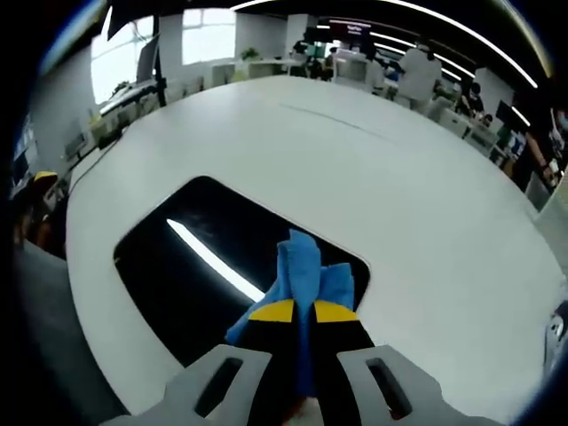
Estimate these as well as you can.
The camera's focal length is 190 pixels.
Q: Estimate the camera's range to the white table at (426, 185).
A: 10.0 inches
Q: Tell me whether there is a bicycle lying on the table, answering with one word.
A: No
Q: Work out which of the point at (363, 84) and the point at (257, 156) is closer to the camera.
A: the point at (257, 156)
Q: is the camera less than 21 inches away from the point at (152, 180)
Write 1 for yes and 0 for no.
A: 1
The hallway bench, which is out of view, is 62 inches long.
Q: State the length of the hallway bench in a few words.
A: 62 inches long
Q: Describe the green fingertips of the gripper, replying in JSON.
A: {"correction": "The gripper's fingertips are not green", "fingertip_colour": "yellow"}
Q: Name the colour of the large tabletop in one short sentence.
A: The large tabletop is white.
